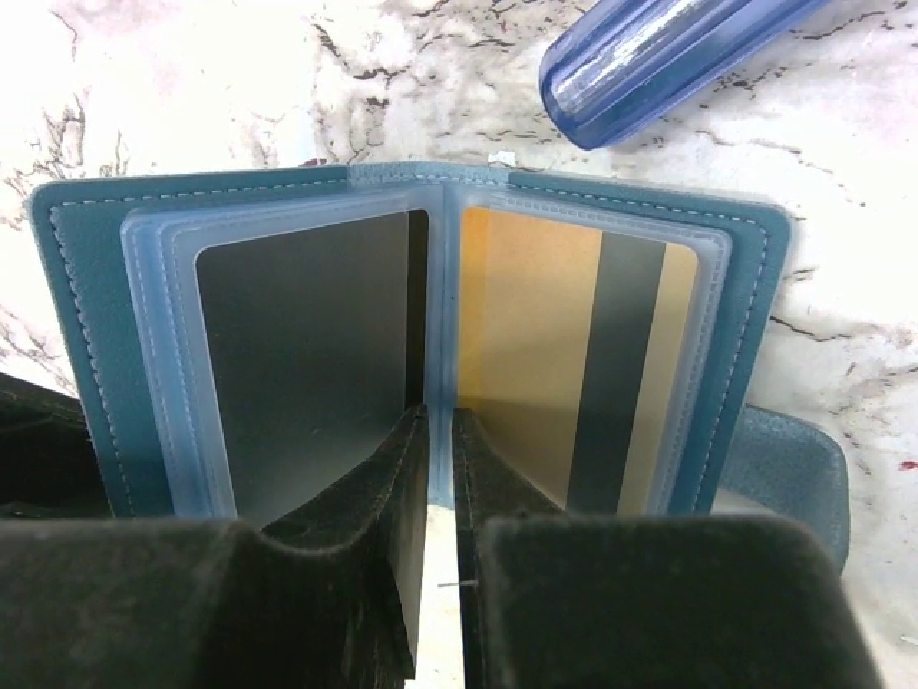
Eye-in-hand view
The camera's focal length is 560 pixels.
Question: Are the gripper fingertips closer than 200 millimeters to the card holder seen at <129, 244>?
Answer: Yes.

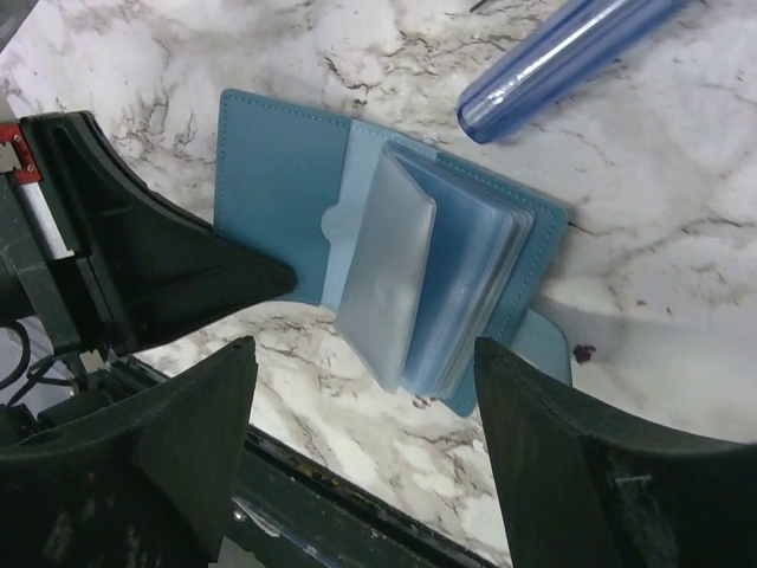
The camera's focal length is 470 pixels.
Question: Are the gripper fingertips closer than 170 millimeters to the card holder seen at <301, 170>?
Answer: Yes.

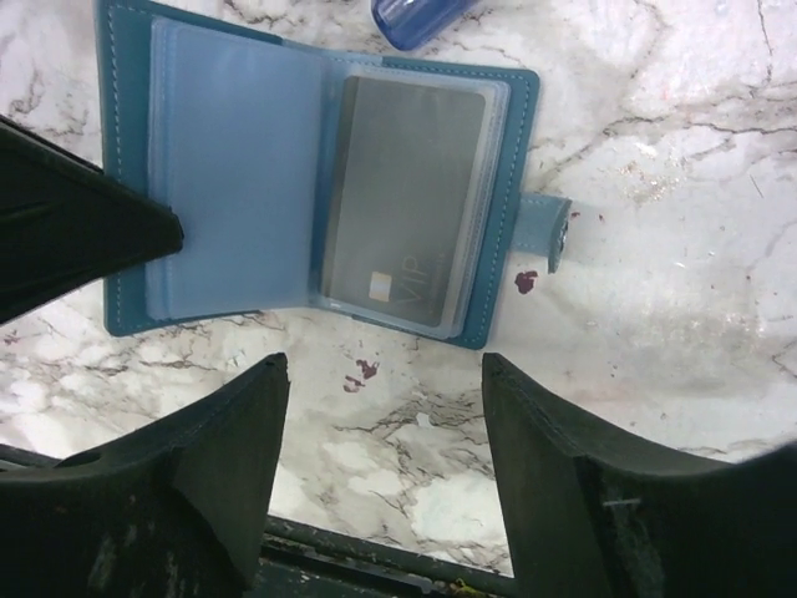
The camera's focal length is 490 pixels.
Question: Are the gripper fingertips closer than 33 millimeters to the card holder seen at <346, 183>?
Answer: No.

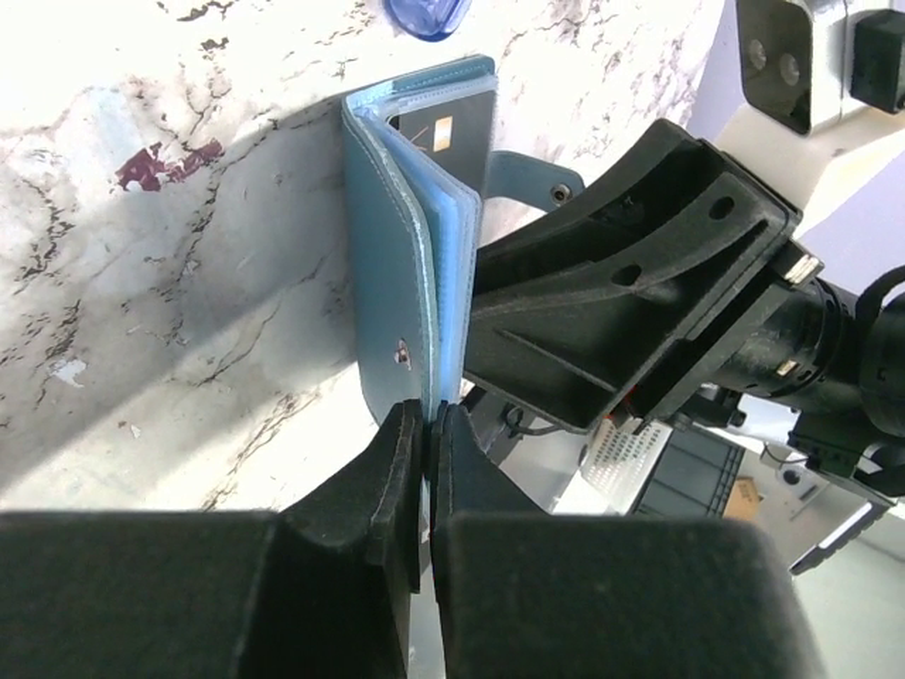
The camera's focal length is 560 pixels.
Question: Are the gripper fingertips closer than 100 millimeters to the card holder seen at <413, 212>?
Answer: Yes.

